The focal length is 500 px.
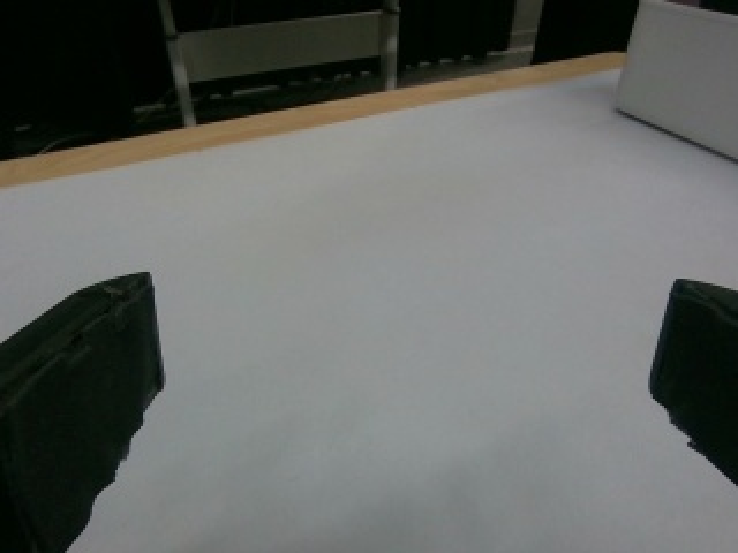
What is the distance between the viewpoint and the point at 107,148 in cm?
42.8

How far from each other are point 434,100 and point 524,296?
0.332m

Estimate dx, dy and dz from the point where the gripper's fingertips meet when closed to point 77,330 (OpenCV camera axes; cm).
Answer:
(-4.8, 0.0, -4.5)

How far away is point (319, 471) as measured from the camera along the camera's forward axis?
0.189 metres

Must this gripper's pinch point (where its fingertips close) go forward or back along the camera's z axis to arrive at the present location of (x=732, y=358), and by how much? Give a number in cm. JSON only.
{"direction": "back", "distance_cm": 3.9}

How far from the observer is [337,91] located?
216.1 centimetres

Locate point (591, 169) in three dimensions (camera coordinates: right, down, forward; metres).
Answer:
(0.167, -0.080, 0.378)

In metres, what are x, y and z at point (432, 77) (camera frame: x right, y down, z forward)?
(0.299, -0.942, 2.368)

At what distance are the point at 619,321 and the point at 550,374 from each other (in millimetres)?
56

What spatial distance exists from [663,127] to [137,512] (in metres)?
0.471

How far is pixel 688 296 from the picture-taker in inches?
3.26

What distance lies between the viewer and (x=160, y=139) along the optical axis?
446mm

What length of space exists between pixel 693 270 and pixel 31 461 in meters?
0.322

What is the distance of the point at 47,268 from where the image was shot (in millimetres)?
277

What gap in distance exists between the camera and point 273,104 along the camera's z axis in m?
2.029

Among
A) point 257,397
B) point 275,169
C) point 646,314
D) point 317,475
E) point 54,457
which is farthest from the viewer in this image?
point 275,169

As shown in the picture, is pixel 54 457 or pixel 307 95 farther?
pixel 307 95

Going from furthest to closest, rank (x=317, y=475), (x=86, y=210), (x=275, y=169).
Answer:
(x=275, y=169) > (x=86, y=210) > (x=317, y=475)

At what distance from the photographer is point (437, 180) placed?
361 mm

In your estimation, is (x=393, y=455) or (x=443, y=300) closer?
(x=393, y=455)

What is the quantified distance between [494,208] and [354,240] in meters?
0.100

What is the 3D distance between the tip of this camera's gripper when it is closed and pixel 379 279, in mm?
162

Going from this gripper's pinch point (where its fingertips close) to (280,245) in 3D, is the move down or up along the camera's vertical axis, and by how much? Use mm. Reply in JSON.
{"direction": "up", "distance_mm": 26}

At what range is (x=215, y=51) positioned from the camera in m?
1.585

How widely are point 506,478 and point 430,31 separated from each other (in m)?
2.523

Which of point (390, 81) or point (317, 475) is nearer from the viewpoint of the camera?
point (317, 475)

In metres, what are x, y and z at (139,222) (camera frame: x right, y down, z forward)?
(-0.145, -0.034, 0.313)
